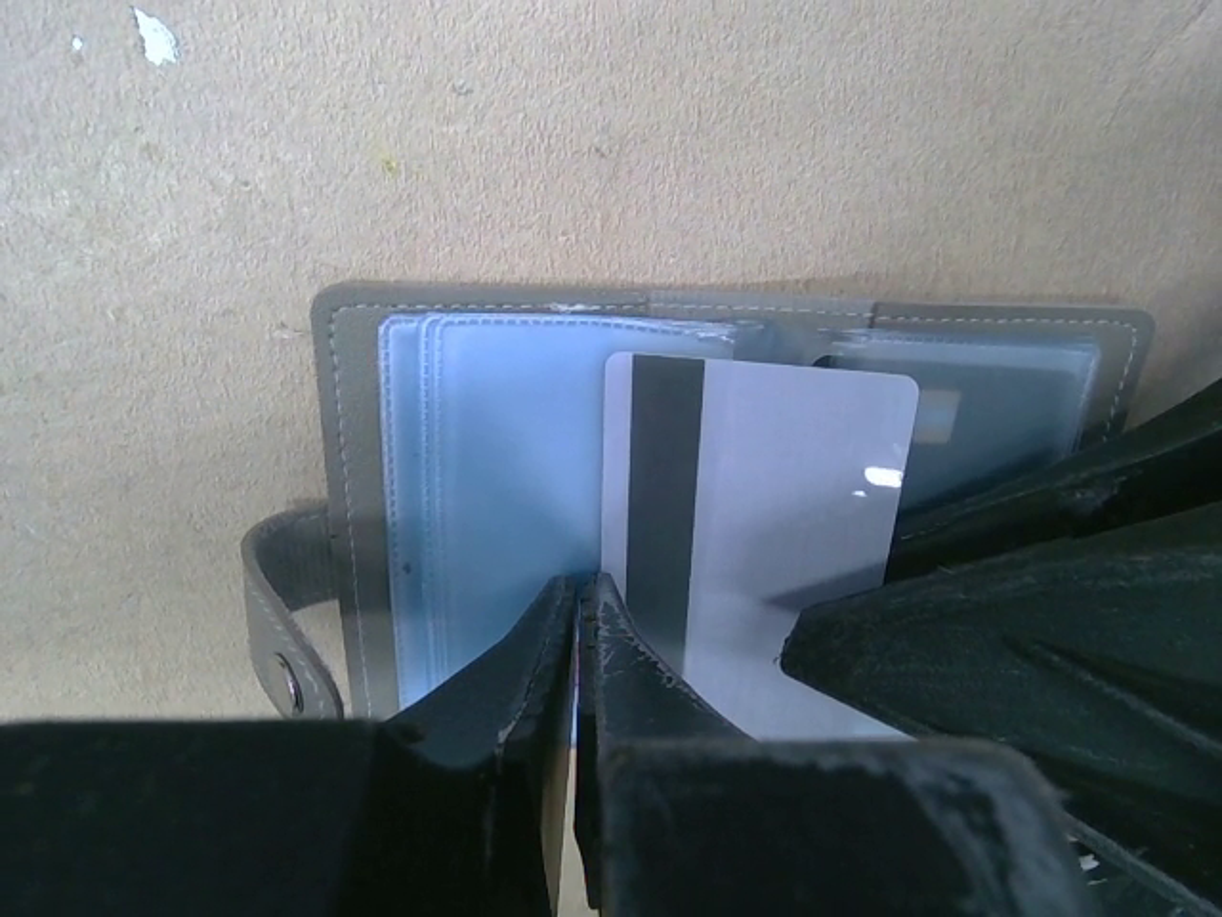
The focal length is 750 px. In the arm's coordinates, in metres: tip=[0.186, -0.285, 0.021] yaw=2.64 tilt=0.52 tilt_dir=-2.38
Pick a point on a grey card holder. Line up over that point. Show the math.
Grey card holder: at (312, 554)
Going straight down, the gripper lands at: (573, 569)
Error right in the picture ≈ -0.050 m
Error up in the picture ≈ 0.009 m
Picture right, in the arm's axes = (cos(yaw), sin(yaw)) = (cos(2.64), sin(2.64)) = (-0.877, 0.481)
Picture up, in the arm's axes = (-sin(yaw), cos(yaw)) = (-0.481, -0.877)
Move = error right × picture right + error up × picture up = -0.050 × (-0.877, 0.481) + 0.009 × (-0.481, -0.877) = (0.040, -0.032) m
New position = tip + move = (0.186, -0.285) + (0.040, -0.032) = (0.226, -0.317) m
Length of the move = √(0.040² + (-0.032)²) = 0.051 m
Lined up before moving (within 0.02 m)? 0.051 ≥ 0.02, so no
